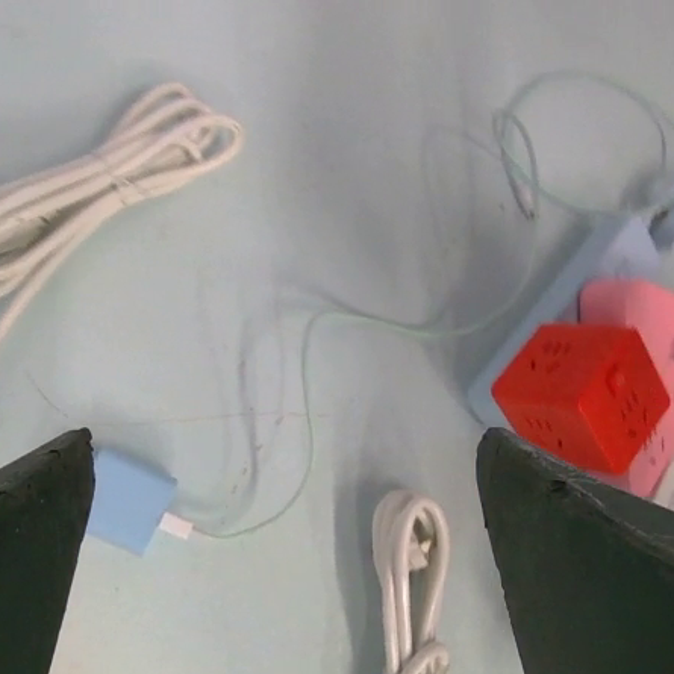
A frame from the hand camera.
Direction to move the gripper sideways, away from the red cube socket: left.
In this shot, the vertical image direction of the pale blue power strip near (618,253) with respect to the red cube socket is up.
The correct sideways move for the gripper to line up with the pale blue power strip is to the right.
